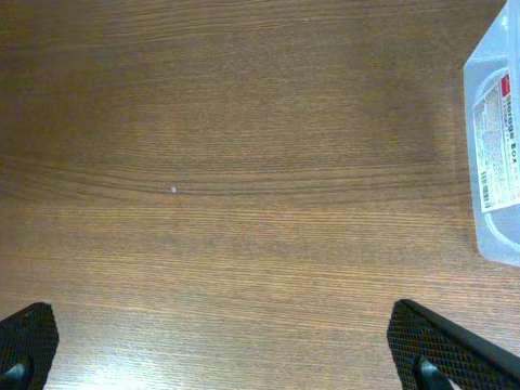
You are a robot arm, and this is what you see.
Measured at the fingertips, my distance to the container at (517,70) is 21.6 centimetres.
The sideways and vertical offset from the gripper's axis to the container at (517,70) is 16.3 centimetres right and 4.9 centimetres up.
